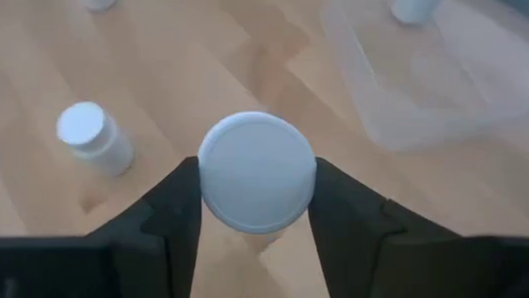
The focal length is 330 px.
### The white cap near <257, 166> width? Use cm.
3.4 cm

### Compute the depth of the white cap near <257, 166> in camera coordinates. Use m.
0.098 m

